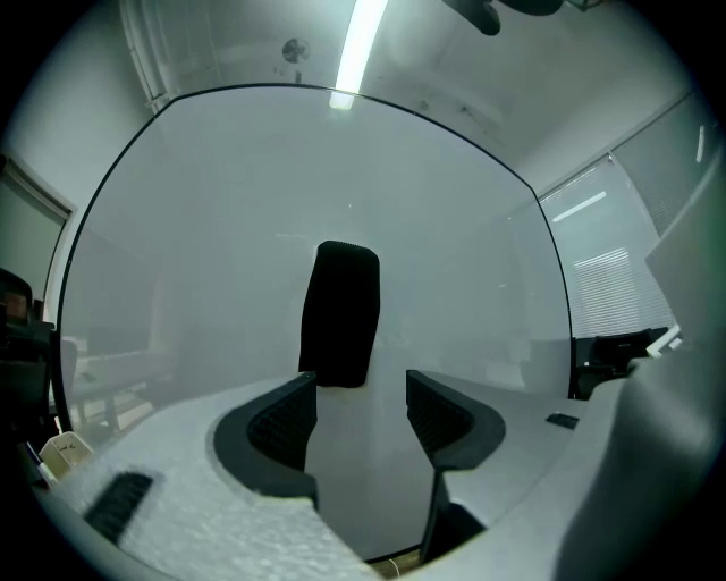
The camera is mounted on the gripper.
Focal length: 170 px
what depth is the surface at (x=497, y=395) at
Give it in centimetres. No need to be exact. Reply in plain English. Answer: It's roughly 18 cm from the lens.
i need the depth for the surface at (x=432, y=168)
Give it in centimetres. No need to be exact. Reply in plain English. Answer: Around 24 cm.
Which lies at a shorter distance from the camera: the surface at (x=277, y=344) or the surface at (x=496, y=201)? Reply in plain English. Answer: Pretty sure it's the surface at (x=277, y=344).
